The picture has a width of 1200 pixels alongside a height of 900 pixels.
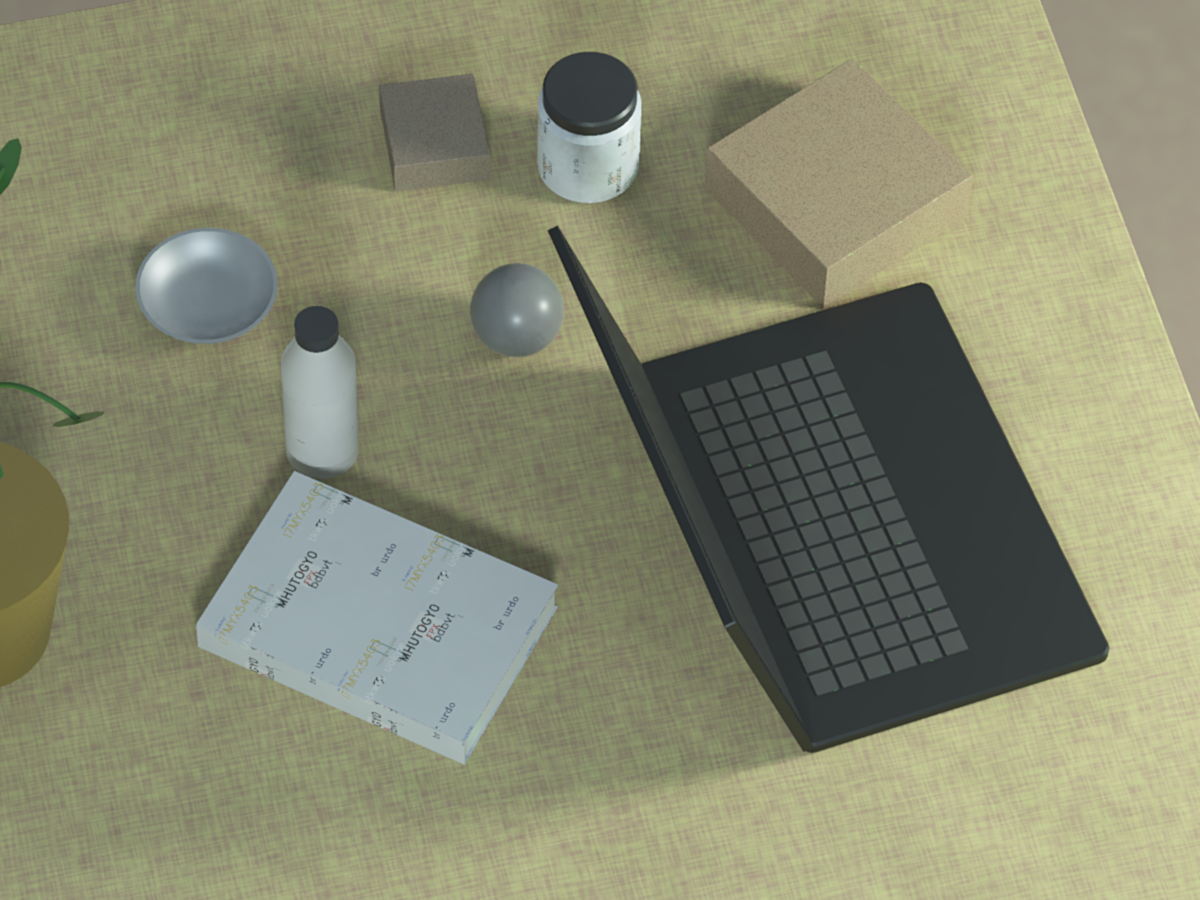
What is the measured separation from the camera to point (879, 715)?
336.9cm

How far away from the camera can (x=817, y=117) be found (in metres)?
3.604

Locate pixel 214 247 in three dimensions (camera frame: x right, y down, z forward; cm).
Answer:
(-27.7, -14.5, 357.4)

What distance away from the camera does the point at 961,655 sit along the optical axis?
3.396 m

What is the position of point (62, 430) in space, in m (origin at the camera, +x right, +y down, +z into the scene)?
(-0.378, -0.014, 3.499)

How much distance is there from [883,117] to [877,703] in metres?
0.473

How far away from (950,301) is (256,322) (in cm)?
49.8

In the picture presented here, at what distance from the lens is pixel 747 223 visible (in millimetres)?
3598

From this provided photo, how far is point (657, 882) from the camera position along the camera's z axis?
10.852 feet

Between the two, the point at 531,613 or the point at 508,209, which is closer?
the point at 531,613

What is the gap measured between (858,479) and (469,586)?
289 millimetres

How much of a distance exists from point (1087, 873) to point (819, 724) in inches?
8.13

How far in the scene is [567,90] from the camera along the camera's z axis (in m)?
3.556

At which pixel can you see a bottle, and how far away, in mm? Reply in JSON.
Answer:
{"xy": [319, 396], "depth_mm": 3396}

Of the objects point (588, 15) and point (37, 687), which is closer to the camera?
point (37, 687)

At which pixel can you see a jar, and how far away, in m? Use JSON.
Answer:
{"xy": [589, 127], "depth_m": 3.541}

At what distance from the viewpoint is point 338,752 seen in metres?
3.358

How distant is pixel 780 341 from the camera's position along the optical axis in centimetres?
353.9
